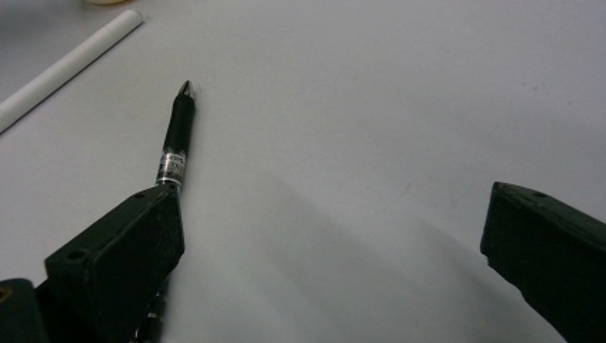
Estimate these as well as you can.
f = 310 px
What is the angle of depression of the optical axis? 56 deg
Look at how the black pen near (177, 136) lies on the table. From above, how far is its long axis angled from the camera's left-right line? 87 deg
